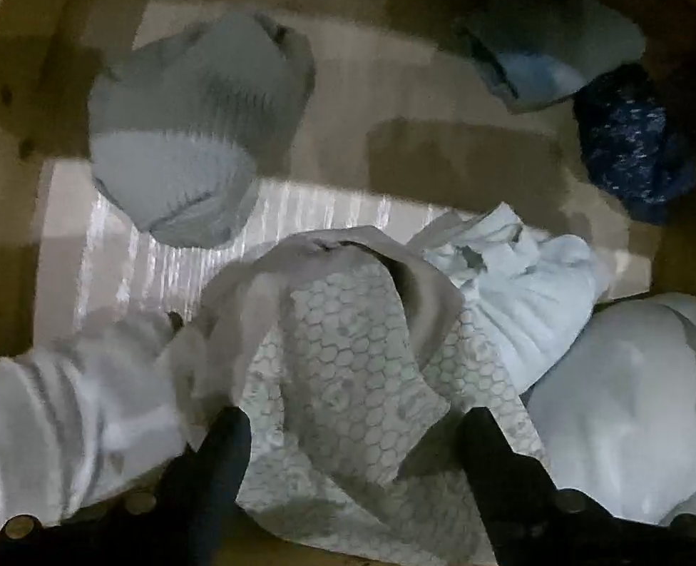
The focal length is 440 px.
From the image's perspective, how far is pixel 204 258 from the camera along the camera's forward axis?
0.538 feet

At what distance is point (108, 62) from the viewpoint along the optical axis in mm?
151

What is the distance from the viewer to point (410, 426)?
107mm

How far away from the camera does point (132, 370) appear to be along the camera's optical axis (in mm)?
127

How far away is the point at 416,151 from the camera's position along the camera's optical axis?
0.598ft

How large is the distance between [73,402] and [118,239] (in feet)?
0.24

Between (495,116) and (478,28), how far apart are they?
4.5 centimetres

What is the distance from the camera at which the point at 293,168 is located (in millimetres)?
171

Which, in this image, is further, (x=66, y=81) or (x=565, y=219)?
(x=565, y=219)

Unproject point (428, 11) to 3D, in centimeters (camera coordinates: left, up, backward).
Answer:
(-3.8, 13.2, -18.2)

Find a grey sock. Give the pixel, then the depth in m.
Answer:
(196, 131), 0.126 m

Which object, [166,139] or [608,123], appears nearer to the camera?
[166,139]

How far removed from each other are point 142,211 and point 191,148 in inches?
0.98

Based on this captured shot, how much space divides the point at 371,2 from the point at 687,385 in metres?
0.21

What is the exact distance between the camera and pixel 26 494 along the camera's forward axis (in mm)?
83

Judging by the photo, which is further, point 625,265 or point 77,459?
point 625,265

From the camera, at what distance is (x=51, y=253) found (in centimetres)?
14.9

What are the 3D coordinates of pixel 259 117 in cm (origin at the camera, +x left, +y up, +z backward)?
(2.9, 5.5, -13.6)

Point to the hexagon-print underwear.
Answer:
(352, 375)
